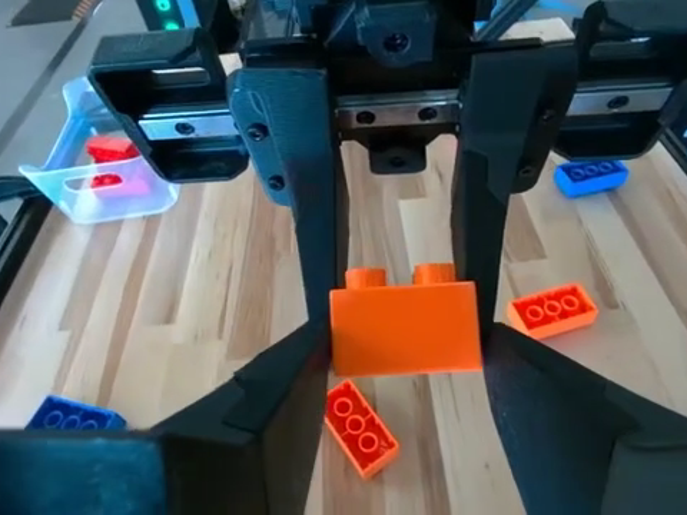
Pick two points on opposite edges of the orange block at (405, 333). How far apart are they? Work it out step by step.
Real span ≈ 2.0 cm
Edge pixels: (403, 284), (407, 373)
Span in the image = √((407 − 403)² + (373 − 284)²) = 89 px
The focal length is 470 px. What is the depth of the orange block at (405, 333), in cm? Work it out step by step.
Depth = focal length × real span ÷ span in the image = 470 × 2.0 ÷ 89 = 10.6 cm
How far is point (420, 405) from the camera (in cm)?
36.2
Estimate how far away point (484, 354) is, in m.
0.104
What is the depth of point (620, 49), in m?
0.136
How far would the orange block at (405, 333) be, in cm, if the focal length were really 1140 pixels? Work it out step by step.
Depth = focal length × real span ÷ span in the image = 1140 × 2.0 ÷ 89 = 25.6 cm
